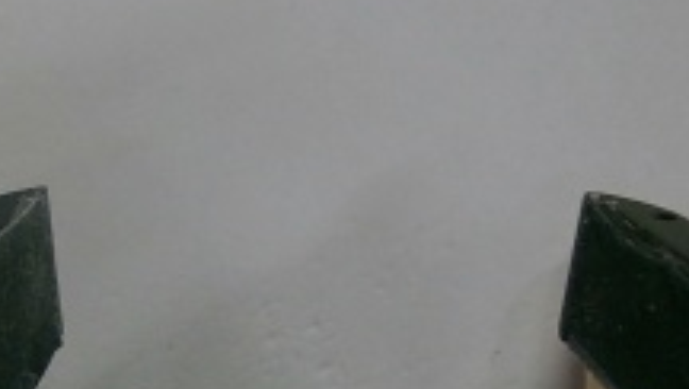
### Depth to the spot at (397, 227), please.
about 16.0 centimeters

### In three-dimensional space, how far apart are the spot at (655, 43) and the spot at (397, 227)?
about 10.1 centimeters

### Relative to the camera, is the spot at (71, 151) nearer than the spot at (655, 43)? True or false?
true

